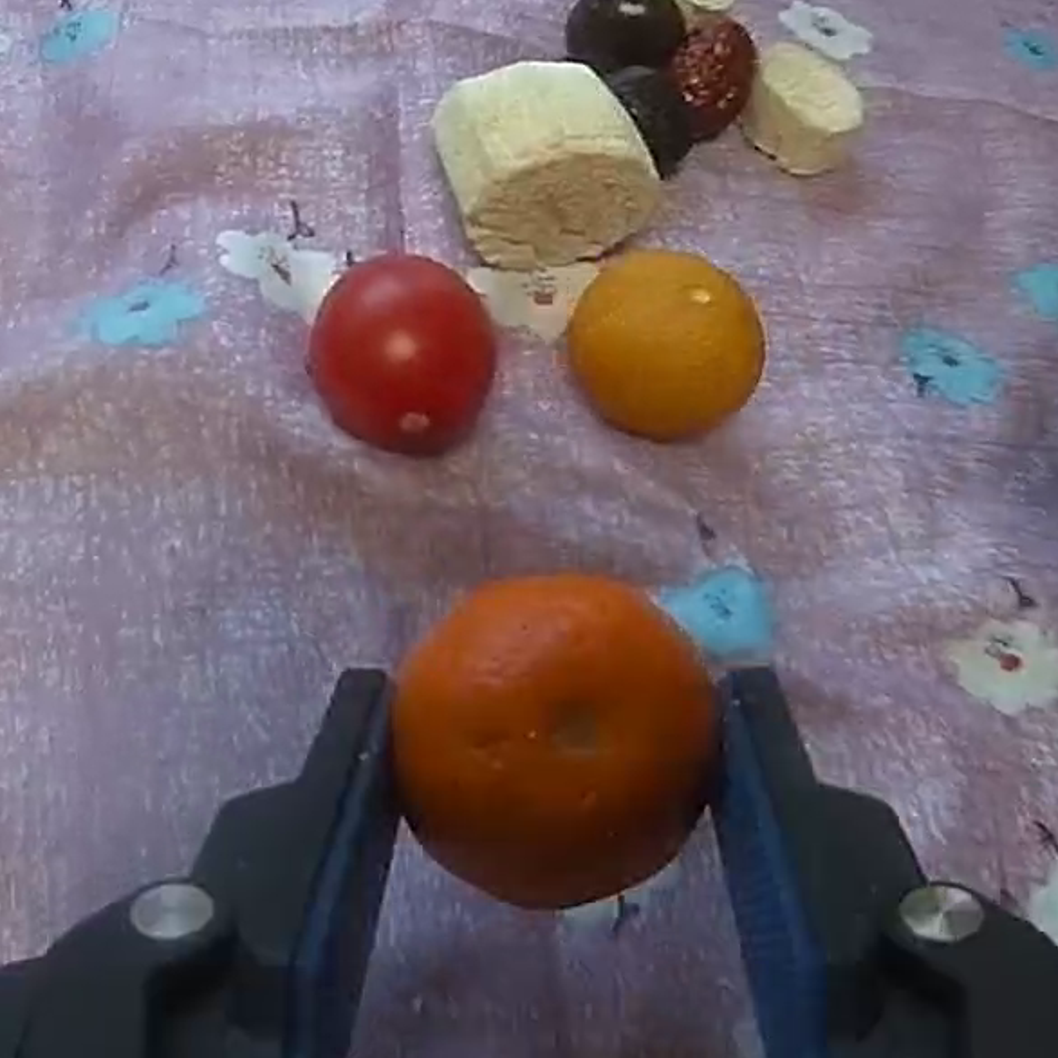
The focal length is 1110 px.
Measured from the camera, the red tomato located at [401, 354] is 166 millimetres away.
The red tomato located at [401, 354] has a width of 28 millimetres.
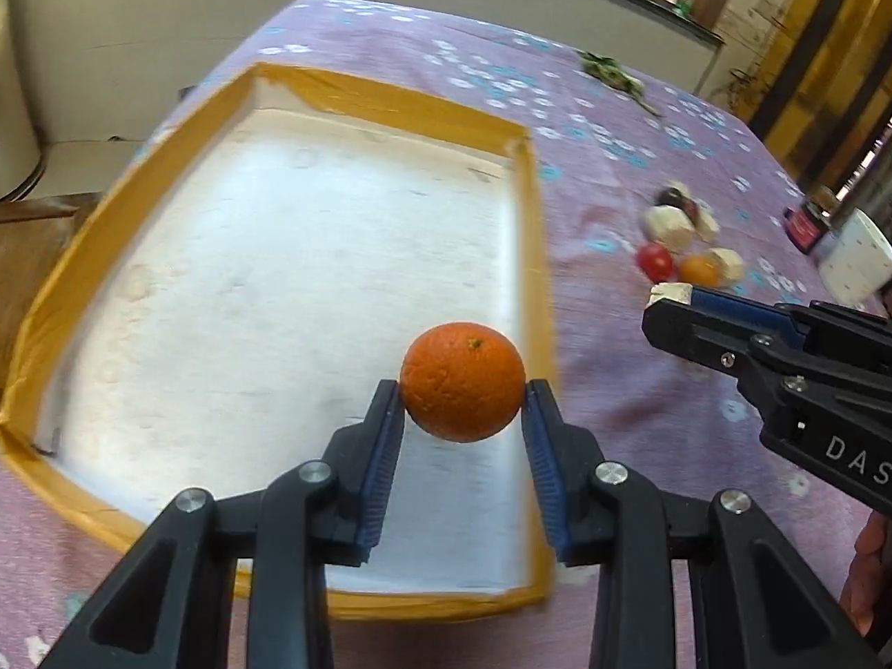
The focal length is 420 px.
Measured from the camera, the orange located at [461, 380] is 104 millimetres away.
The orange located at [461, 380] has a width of 34 millimetres.
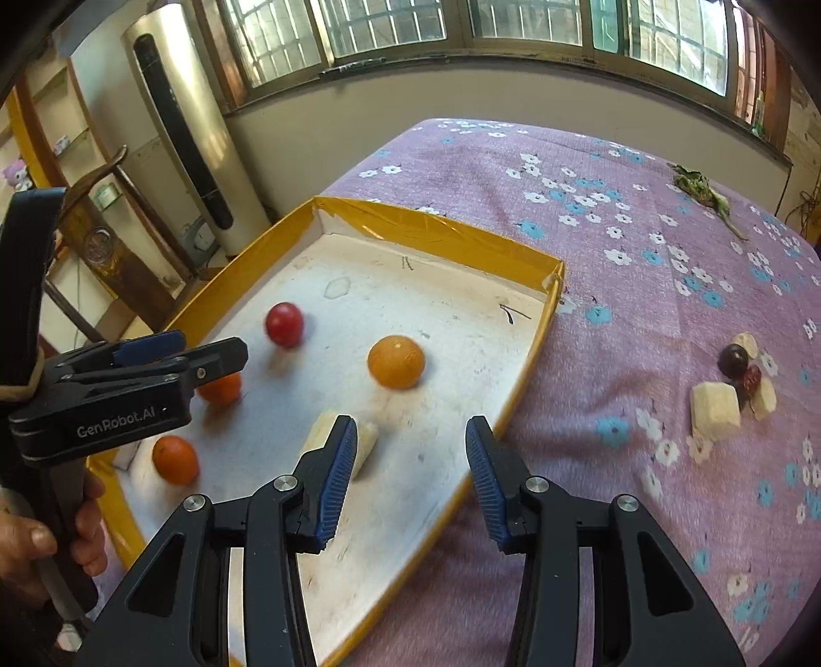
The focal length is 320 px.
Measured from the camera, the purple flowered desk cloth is 199 millimetres away.
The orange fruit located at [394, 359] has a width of 31 millimetres.
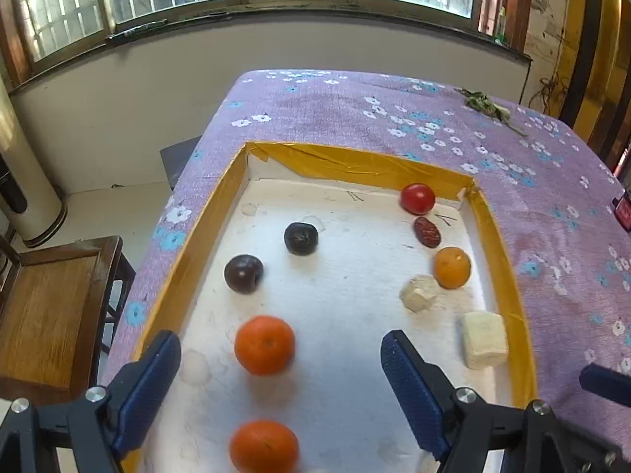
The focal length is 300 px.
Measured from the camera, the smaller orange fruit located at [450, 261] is 193 millimetres away.
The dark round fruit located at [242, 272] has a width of 25 millimetres.
